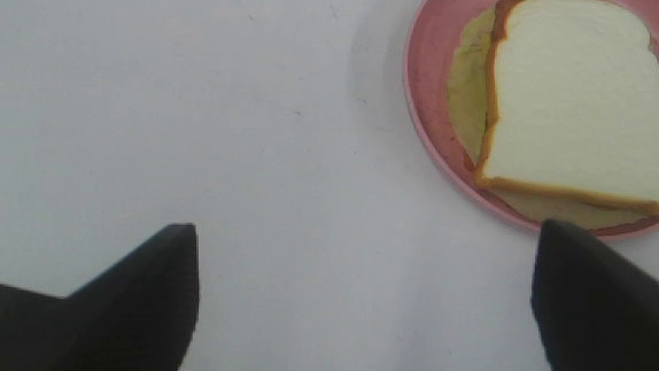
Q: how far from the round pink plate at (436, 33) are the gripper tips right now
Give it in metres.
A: Estimated at 0.285 metres.
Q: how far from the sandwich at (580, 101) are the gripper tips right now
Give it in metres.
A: Estimated at 0.250 metres.
